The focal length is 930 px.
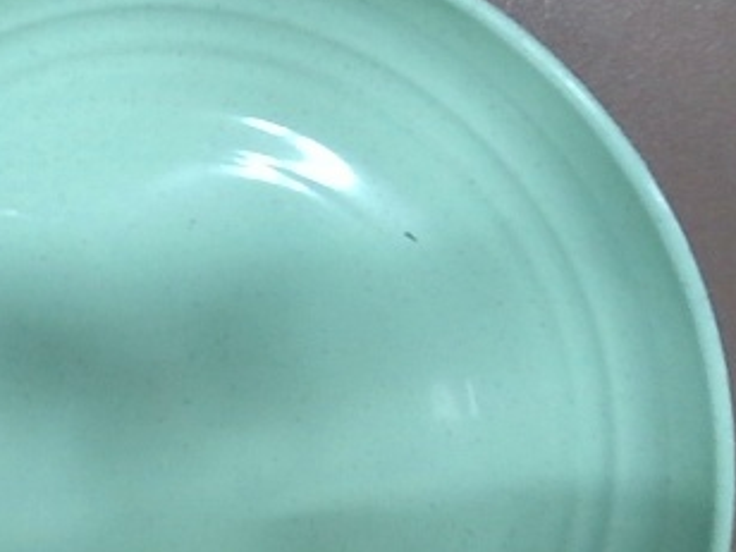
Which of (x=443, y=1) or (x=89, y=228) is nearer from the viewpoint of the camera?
(x=443, y=1)

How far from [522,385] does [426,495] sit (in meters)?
0.03

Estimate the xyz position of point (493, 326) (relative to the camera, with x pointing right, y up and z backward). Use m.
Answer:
(0.023, -0.009, -0.175)

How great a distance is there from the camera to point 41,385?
173 millimetres

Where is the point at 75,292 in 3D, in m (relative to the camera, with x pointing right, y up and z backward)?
(-0.055, -0.003, -0.171)

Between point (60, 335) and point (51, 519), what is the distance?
0.119 feet

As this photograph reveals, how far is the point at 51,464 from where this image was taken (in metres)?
0.17

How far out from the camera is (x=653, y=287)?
0.16 meters

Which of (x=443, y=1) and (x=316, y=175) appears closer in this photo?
(x=443, y=1)

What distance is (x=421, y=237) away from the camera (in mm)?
173

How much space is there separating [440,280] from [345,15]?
5.1 cm

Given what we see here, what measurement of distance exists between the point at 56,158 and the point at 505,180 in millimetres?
82

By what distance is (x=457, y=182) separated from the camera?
0.17 meters

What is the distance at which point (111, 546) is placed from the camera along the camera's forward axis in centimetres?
17.6

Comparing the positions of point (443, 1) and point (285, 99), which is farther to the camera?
point (285, 99)

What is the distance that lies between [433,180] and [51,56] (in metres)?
0.07

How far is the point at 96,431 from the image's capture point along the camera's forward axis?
17.4cm

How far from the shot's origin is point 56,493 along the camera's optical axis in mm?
175

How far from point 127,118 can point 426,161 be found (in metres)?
0.06

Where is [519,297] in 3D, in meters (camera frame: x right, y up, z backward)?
(0.028, -0.004, -0.174)

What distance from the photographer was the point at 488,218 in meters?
0.17
